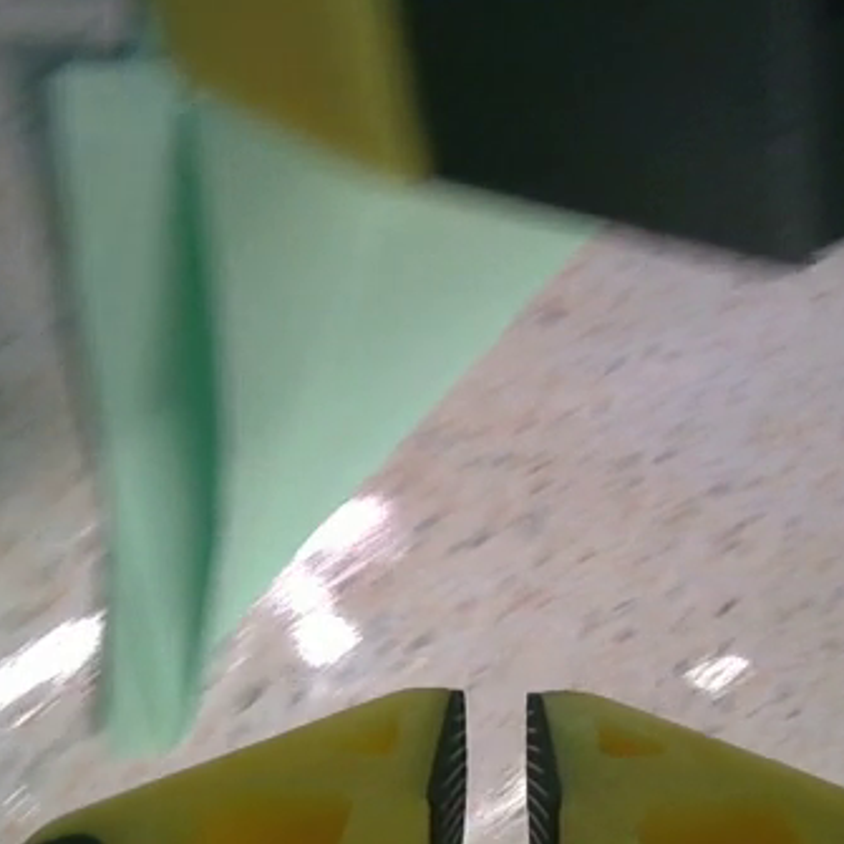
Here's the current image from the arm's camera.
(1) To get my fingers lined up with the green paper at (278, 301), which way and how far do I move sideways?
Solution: 31 millimeters left
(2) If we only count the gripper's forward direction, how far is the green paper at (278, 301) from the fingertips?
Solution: about 57 millimeters
